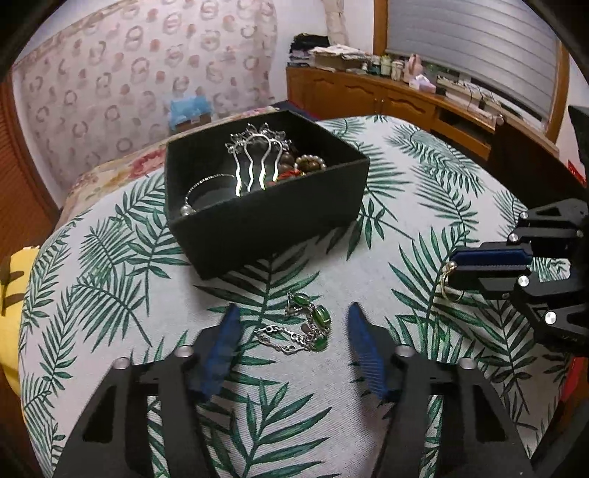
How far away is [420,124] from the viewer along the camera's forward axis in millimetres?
991

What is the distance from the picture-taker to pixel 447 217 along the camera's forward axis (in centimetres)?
18.0

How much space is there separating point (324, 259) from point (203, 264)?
8.0cm

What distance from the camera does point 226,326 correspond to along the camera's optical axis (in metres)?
0.10

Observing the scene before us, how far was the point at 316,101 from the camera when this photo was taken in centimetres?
161.2

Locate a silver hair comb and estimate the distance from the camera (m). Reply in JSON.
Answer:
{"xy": [258, 158], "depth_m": 0.198}

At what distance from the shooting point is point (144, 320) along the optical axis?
0.12m

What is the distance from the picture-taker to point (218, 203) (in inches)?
4.19

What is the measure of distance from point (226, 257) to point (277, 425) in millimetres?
103

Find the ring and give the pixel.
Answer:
(447, 281)

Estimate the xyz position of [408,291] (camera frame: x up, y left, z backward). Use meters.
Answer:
(-0.027, -0.076, -0.136)

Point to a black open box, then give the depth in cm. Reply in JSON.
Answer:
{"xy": [280, 217], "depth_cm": 13.4}

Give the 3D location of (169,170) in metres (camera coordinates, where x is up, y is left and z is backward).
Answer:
(0.060, 0.093, -0.144)

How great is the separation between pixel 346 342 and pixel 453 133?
1.27m

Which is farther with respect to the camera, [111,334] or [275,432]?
[111,334]

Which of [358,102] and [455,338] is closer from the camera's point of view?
[455,338]

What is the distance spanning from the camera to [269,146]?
196mm

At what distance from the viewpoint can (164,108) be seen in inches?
54.71

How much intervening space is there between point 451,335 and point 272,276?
0.13 m

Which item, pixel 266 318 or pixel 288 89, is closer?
pixel 266 318
